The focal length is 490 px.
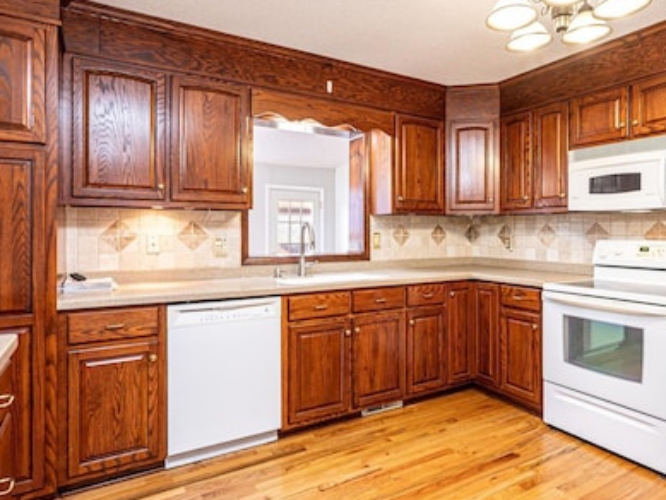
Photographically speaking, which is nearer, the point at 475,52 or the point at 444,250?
the point at 475,52

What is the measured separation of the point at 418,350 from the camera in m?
3.28

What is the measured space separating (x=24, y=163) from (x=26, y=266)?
0.43 metres

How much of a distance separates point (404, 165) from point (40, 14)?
2.31 metres

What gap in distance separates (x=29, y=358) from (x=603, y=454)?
2820mm

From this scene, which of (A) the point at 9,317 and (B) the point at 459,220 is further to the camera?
(B) the point at 459,220

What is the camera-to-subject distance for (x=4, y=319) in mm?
2158

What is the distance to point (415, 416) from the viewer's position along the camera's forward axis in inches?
123

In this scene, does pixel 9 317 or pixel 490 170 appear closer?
pixel 9 317

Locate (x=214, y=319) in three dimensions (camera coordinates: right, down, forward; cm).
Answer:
(-60, 36, 263)

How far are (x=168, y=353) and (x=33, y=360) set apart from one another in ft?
1.83

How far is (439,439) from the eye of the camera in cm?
279

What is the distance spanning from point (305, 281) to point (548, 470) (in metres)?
1.66

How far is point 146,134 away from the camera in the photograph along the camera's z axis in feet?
8.96

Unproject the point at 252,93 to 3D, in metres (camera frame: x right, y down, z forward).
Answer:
(-0.48, -0.97, 3.01)

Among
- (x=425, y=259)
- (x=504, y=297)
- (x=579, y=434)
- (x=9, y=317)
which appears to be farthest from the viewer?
(x=425, y=259)

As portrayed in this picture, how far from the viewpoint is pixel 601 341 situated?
2588 mm

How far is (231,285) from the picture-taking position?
9.42 feet

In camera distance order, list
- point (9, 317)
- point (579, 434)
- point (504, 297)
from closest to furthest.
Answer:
1. point (9, 317)
2. point (579, 434)
3. point (504, 297)

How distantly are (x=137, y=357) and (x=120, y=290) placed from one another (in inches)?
16.3

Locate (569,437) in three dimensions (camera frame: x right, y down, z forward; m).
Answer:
(1.38, 1.08, 2.75)

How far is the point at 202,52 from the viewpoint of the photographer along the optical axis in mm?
2836

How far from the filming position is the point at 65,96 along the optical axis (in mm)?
2541
